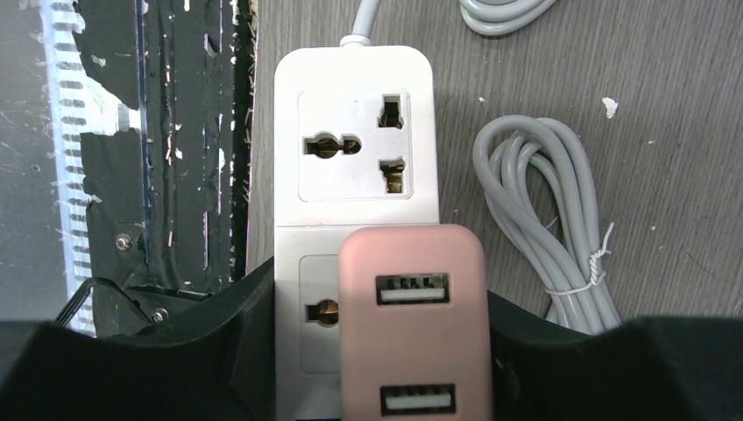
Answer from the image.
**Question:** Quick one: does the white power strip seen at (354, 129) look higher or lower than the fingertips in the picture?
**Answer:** In the picture, the white power strip seen at (354, 129) appears higher than the fingertips.

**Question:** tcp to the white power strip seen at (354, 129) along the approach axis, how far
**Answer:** 0.8 centimetres or so.

